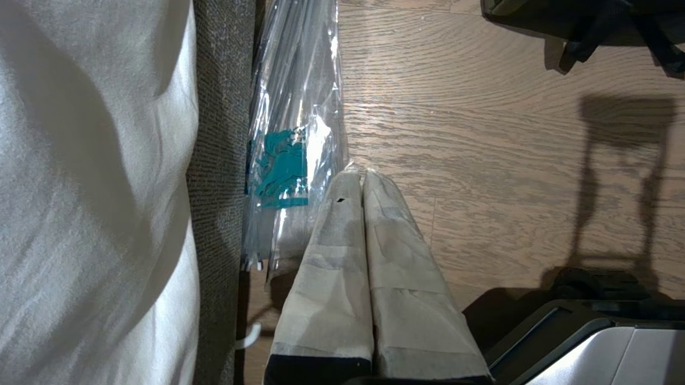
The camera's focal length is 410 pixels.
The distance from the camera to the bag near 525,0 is 0.53 meters.
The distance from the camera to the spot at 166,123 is 0.23 meters.
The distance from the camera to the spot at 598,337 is 0.40 meters.
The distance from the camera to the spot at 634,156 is 0.62 meters.
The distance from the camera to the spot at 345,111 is 0.61 meters.
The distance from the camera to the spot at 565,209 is 0.62 meters.
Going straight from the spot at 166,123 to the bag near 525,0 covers 0.48 meters.
